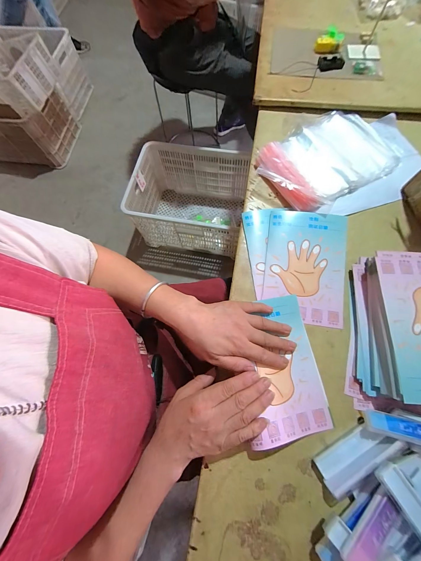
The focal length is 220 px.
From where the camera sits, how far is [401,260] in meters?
0.35

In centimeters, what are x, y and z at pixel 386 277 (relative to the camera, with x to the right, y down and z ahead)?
(27.6, -0.4, 34.7)

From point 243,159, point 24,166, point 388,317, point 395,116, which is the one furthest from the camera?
point 24,166

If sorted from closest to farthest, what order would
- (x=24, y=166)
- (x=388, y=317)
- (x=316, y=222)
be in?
(x=388, y=317), (x=316, y=222), (x=24, y=166)

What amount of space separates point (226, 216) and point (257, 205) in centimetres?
89.6

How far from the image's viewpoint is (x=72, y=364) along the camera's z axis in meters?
0.22

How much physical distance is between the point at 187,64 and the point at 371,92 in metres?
0.77

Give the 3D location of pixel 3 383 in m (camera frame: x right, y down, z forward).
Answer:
(-0.159, 0.079, 0.169)

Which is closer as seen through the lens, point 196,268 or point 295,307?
point 295,307

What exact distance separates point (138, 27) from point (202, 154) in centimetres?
57.8

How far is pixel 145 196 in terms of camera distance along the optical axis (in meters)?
1.23

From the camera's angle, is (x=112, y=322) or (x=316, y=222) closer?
(x=112, y=322)

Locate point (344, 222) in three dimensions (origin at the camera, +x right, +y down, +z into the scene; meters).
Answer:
(0.255, -0.111, 0.420)

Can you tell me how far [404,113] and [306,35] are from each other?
1.163ft

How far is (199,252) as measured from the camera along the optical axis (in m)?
1.26

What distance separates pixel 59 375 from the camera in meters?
0.20

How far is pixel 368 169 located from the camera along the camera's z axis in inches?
18.53

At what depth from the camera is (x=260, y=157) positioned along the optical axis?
47.7 cm

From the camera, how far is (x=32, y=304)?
21.3 centimetres

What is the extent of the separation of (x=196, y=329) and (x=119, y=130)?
1.95 metres

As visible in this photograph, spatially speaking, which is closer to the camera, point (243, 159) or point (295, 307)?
point (295, 307)

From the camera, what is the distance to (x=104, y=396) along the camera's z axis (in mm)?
250

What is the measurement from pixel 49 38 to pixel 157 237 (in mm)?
1573
